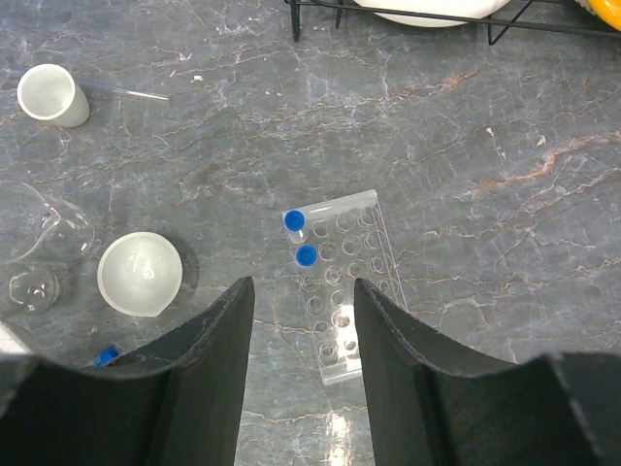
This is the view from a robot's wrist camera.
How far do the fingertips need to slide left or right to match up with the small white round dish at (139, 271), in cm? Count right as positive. -13.3
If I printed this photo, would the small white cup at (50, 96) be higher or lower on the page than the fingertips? higher
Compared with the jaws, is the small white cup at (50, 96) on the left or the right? left
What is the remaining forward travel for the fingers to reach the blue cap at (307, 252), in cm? 6.4
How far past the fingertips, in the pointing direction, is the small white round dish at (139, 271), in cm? 9.3
